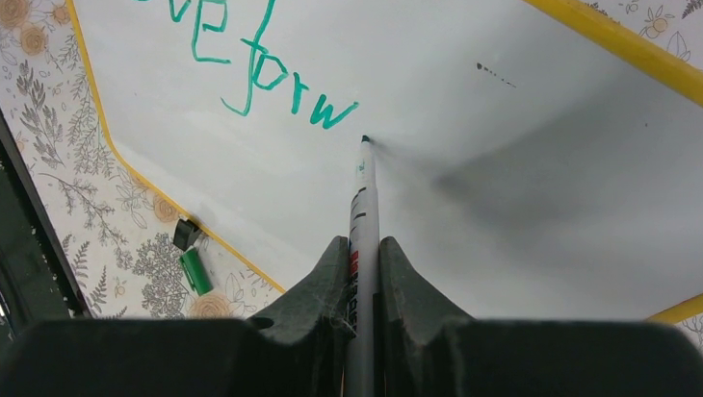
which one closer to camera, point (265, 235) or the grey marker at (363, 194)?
The grey marker at (363, 194)
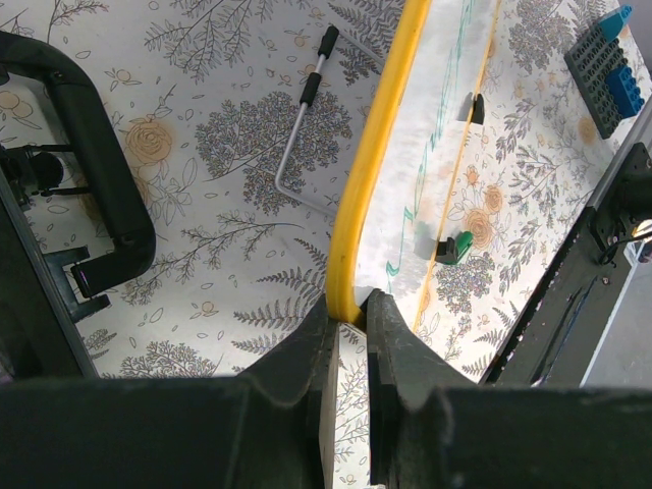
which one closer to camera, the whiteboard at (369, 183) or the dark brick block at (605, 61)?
The whiteboard
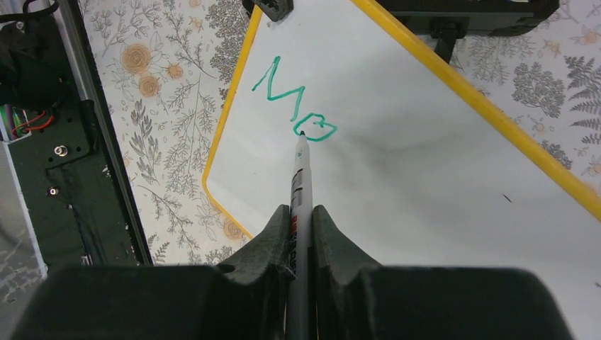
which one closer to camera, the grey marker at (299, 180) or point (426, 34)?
The grey marker at (299, 180)
